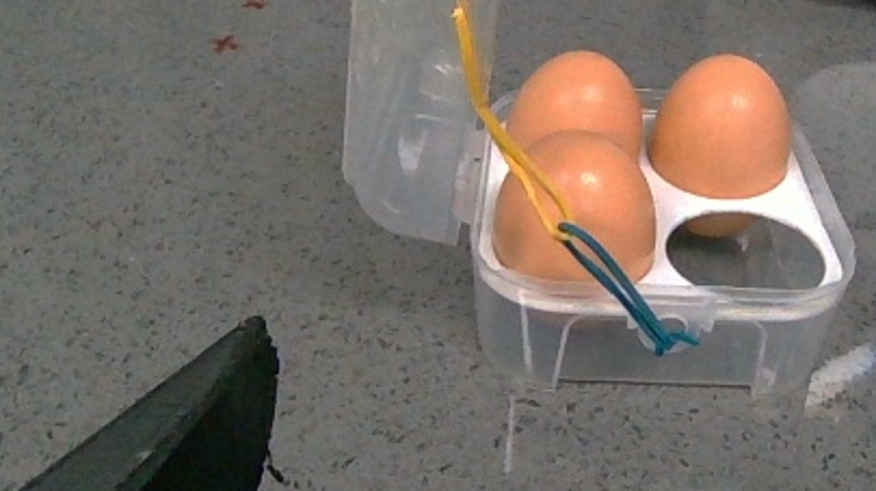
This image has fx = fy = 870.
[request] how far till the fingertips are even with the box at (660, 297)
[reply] ~0.088 meters
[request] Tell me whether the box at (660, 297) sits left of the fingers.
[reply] No
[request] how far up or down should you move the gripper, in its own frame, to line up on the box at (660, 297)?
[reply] Down 0.062 meters
